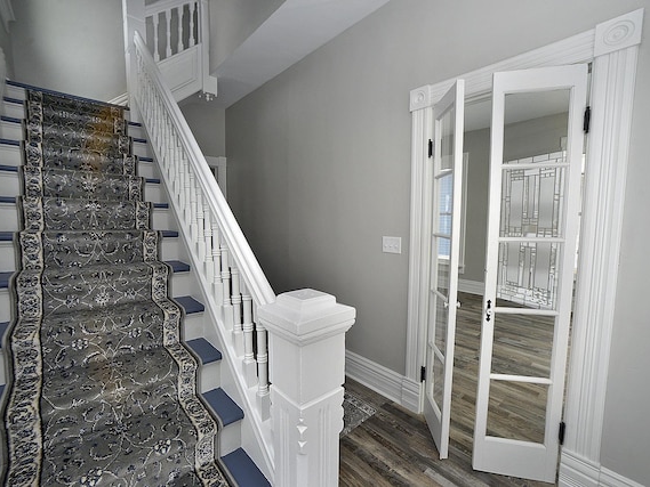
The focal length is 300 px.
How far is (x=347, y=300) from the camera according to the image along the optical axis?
2.54 meters

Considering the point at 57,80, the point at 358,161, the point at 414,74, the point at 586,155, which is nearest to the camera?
the point at 586,155

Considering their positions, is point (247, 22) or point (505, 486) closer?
point (505, 486)

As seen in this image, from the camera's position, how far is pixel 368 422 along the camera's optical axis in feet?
6.48

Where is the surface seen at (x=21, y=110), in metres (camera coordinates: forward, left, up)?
(2.49, 2.42, 1.07)

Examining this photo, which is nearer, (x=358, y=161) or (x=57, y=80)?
(x=358, y=161)

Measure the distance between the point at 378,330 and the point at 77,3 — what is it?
521cm

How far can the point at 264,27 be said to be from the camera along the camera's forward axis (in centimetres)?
236

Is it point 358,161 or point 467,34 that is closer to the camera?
point 467,34

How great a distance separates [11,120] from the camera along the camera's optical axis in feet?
7.47

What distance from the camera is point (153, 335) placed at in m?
1.58

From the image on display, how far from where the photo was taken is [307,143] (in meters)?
2.81

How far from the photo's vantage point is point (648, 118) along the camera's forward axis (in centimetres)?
120

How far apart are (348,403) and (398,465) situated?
621 mm

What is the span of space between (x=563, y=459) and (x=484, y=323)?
0.76 meters

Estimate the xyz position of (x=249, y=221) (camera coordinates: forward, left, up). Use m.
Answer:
(3.75, 0.92, 0.27)

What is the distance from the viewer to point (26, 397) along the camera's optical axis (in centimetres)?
120

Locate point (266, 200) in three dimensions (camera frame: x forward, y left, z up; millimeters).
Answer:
(3444, 654, 493)

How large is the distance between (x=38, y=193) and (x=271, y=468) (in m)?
2.22

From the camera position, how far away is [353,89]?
7.76ft

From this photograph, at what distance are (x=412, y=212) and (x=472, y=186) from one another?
12.0 feet

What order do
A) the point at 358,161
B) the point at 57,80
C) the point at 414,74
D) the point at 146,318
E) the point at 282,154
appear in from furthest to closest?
the point at 57,80, the point at 282,154, the point at 358,161, the point at 414,74, the point at 146,318

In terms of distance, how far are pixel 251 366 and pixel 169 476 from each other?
475 millimetres
